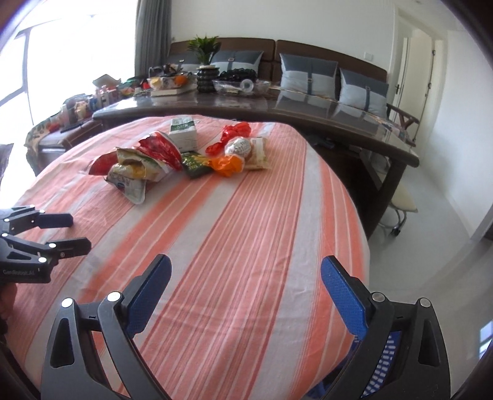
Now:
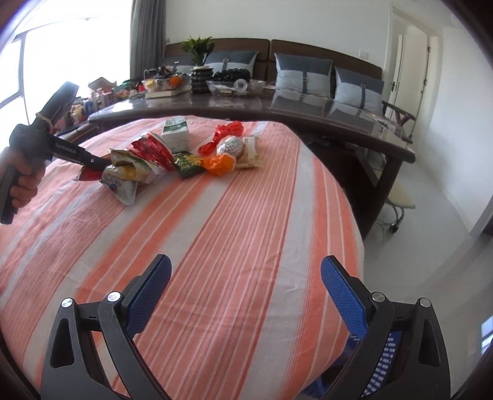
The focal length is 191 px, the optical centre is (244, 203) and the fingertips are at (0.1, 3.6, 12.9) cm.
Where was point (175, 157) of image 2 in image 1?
[183, 156]
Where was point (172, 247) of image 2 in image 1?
[181, 248]
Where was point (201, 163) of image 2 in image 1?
[210, 164]
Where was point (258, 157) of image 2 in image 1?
[266, 159]
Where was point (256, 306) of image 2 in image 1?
[266, 308]
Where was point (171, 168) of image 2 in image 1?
[180, 167]
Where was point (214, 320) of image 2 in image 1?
[224, 322]
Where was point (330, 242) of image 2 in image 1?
[337, 246]
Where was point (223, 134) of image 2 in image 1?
[231, 135]
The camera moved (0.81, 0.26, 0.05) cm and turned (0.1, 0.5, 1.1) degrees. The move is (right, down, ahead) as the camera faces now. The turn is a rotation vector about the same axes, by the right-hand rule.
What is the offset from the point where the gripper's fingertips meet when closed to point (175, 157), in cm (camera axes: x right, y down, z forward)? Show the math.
Match in image 1: (183, 156)
Lens distortion: small
With the camera's turn undone = (183, 156) rotated by (-0.1, -0.5, -1.1) degrees = (180, 157)
Disparity in x = 180 − 175 = 5 px, too small to triangulate
Depth by eye ≈ 27.2 cm
Right of the camera ≈ -10.5 cm
Down from the camera ≈ -7.1 cm
Offset = (right, down, depth) − fingertips = (-10.5, -7.1, 27.2) − (0.1, 3.6, 12.9) = (-10.6, -10.7, 14.3) cm
Between the fingers? no
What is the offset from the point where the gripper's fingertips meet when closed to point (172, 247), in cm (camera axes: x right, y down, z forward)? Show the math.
Match in image 1: (181, 248)
Lens distortion: small
With the camera's turn undone = (181, 248) rotated by (-0.1, -0.5, -1.1) degrees = (180, 250)
Disparity in x = 180 − 172 = 8 px, too small to triangulate
Depth by eye ≈ 16.6 cm
Right of the camera ≈ -6.8 cm
Down from the camera ≈ 4.1 cm
Offset = (right, down, depth) − fingertips = (-6.8, 4.1, 16.6) − (0.1, 3.6, 12.9) = (-6.9, 0.5, 3.7) cm
Between the fingers? no
